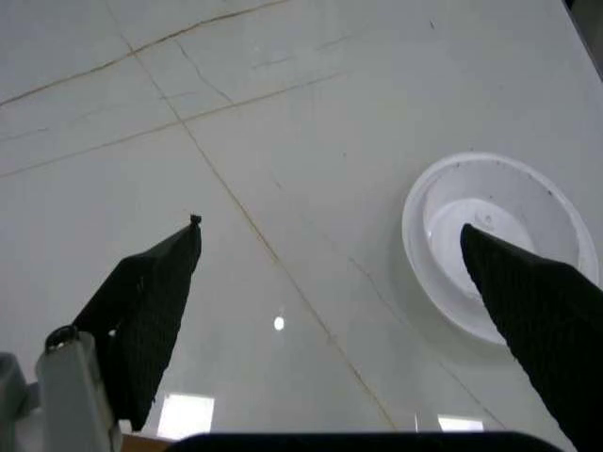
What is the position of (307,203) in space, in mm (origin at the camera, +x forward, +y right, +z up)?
(215, 5, 12)

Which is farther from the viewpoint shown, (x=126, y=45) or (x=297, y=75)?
(x=126, y=45)

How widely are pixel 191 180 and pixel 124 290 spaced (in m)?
0.17

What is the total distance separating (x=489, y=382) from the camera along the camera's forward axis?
0.15m

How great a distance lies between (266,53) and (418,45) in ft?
0.47

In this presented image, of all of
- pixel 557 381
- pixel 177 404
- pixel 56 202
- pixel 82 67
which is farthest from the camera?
pixel 82 67

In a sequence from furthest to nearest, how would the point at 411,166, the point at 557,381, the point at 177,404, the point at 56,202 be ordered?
the point at 56,202
the point at 411,166
the point at 177,404
the point at 557,381

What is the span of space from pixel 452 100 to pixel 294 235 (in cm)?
14.8

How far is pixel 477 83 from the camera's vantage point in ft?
0.79

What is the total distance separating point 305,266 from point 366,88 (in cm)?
13.4

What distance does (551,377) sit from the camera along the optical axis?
0.256 feet

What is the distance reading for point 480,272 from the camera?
0.11 metres

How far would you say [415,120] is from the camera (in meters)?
0.23

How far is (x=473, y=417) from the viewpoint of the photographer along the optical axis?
0.15m

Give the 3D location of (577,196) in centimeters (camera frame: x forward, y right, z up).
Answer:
(18.7, 17.1, 1.4)

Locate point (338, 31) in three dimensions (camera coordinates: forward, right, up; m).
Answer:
(0.297, 0.038, 0.142)

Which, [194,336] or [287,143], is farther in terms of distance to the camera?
[287,143]

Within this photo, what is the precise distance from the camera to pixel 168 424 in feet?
0.55

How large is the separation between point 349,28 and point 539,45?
159 millimetres

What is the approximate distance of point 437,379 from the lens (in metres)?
0.16

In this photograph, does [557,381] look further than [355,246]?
No

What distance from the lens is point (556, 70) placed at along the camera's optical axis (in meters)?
0.23

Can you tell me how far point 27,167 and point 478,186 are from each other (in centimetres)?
38.1
